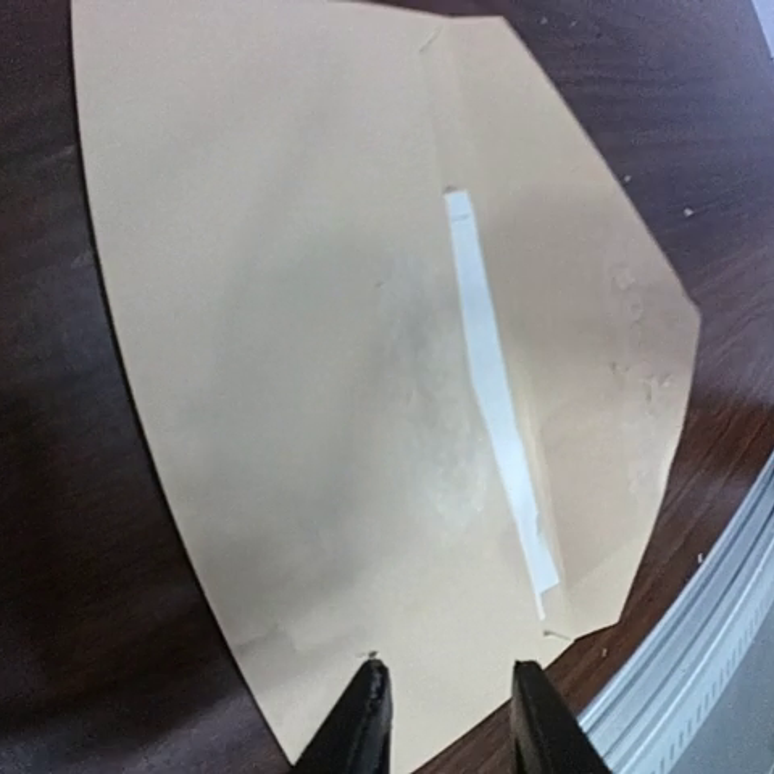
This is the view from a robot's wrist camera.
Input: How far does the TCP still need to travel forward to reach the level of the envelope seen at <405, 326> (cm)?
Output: approx. 6.9 centimeters
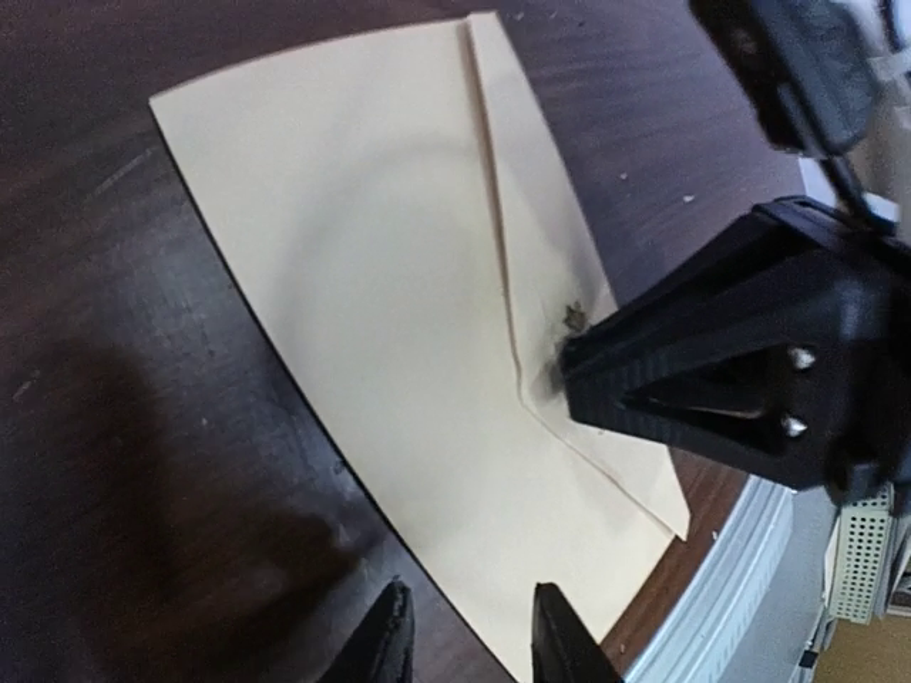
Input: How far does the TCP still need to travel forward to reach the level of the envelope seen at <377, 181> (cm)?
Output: approx. 5.4 centimeters
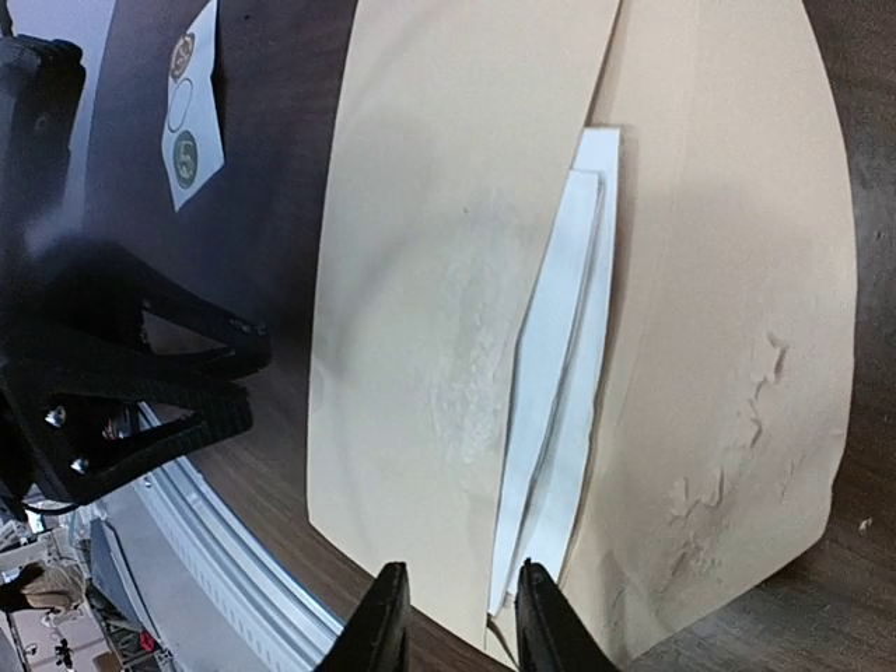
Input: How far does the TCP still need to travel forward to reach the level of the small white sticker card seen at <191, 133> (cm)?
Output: approx. 17.5 centimeters
